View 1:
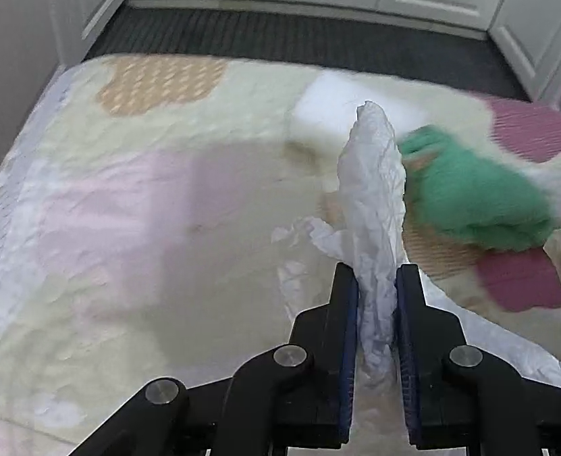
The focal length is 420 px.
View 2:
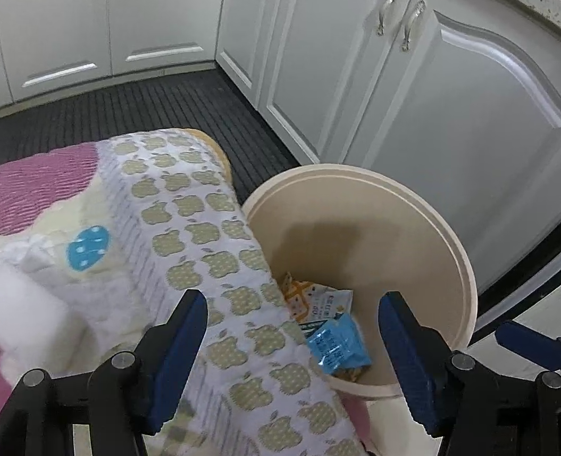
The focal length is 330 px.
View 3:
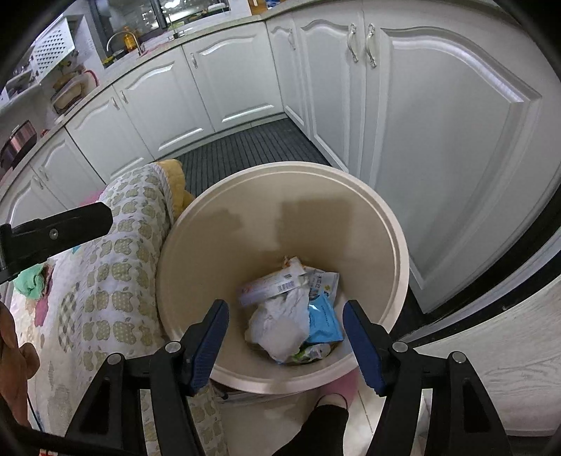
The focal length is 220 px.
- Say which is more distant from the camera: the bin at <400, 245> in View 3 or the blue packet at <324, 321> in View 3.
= blue packet
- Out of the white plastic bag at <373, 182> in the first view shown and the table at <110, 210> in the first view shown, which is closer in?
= white plastic bag
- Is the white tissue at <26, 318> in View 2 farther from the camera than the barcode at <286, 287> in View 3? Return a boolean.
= False
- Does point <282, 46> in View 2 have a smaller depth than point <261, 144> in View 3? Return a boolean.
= True
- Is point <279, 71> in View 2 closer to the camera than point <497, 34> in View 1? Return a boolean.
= True
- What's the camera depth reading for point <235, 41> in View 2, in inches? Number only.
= 43.5
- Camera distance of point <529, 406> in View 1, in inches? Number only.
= 2.4
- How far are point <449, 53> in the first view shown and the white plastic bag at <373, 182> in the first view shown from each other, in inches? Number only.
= 56.6
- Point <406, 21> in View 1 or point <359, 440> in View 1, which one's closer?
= point <359, 440> in View 1
